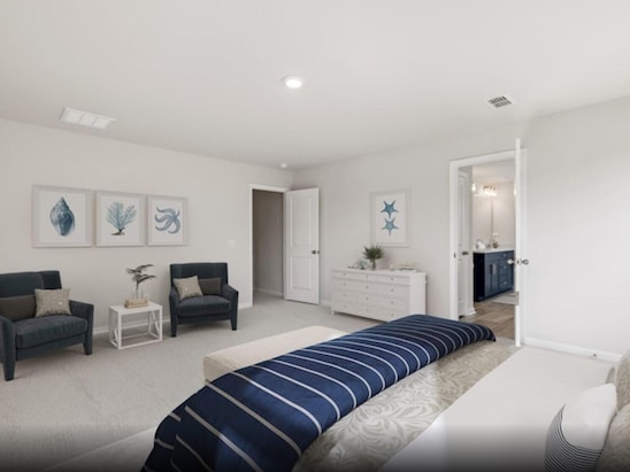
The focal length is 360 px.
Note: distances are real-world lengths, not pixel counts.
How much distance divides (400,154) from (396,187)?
0.48 m

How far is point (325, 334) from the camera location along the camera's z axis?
2587 millimetres

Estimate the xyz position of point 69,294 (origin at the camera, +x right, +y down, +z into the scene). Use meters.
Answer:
(-2.74, 0.66, 4.14)

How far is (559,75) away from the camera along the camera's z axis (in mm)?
2806

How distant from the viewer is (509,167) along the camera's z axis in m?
5.93

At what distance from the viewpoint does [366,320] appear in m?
5.11

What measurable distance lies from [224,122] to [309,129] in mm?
973

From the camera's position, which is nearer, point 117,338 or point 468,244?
point 117,338

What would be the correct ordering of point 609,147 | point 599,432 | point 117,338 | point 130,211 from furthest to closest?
point 130,211
point 117,338
point 609,147
point 599,432

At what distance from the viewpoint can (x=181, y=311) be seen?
14.3ft

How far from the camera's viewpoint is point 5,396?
2.74 m

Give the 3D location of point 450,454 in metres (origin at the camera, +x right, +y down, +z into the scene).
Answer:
(0.41, 0.65, 1.06)

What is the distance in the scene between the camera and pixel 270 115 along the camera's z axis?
3806mm

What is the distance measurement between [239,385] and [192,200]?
4.49 meters

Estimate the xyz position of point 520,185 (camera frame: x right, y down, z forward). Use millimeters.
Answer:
(2273, -560, 3869)

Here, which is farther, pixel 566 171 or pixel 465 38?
pixel 566 171

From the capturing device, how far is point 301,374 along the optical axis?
59.5 inches

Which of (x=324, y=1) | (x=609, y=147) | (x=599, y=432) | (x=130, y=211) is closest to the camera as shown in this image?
(x=599, y=432)

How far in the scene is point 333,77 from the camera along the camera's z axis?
2.91 m

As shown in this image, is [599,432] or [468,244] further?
[468,244]

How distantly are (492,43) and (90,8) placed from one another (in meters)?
2.48

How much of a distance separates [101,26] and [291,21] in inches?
46.4

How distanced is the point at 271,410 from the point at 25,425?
203 cm
